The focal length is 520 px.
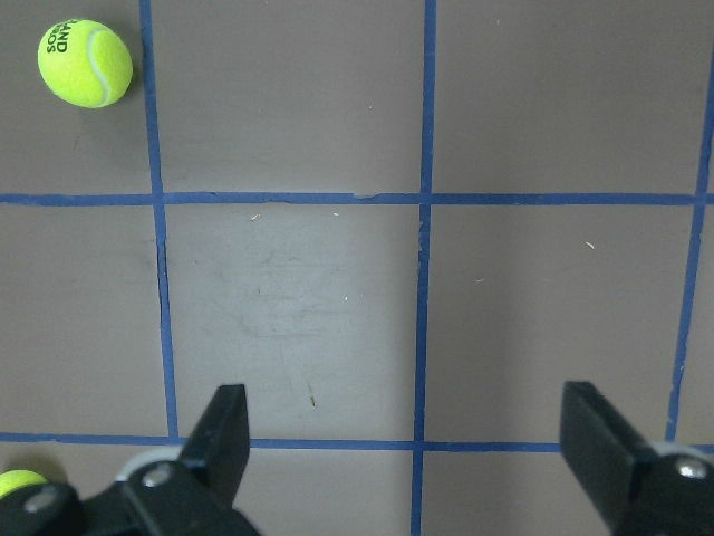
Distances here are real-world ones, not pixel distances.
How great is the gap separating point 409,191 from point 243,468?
1.148ft

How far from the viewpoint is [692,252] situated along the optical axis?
46.5 cm

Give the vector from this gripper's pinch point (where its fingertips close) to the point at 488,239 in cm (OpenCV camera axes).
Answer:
(9.8, -6.2, 30.7)

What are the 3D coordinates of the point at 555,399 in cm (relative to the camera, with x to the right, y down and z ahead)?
(17.9, 12.6, 49.4)

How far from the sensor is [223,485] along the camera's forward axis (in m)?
0.12

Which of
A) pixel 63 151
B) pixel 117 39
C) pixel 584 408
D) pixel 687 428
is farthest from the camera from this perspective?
pixel 687 428

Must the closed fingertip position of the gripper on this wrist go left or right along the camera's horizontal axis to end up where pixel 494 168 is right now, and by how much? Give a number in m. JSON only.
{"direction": "right", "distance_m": 0.101}

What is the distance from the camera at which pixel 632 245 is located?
18.28 inches

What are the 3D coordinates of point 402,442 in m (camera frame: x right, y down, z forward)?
(0.035, 0.172, 0.507)

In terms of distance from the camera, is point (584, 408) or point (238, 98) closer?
point (584, 408)

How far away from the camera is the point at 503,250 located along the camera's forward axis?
0.47 m

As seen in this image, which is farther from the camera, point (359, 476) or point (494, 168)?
point (359, 476)

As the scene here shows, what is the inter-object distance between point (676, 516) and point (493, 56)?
41.9 cm

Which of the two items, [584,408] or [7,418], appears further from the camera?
[7,418]

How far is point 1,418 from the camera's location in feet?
1.69

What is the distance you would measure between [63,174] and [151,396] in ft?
0.73

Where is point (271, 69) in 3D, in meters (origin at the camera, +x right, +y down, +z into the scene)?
(-0.080, -0.167, 0.444)

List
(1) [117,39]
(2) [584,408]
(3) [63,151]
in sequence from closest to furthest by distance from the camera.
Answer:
(2) [584,408] → (1) [117,39] → (3) [63,151]

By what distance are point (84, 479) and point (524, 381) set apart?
17.61 inches

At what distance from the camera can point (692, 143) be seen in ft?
1.47

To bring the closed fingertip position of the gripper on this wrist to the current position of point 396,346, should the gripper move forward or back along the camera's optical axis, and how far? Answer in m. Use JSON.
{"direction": "forward", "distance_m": 0.329}

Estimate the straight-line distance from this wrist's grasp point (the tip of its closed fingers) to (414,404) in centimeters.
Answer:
35.4

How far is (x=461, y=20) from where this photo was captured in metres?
0.43

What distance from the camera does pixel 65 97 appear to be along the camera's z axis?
0.41 m

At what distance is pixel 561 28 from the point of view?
0.43 meters

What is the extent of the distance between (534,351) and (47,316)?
45.9 centimetres

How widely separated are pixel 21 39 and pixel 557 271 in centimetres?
50.9
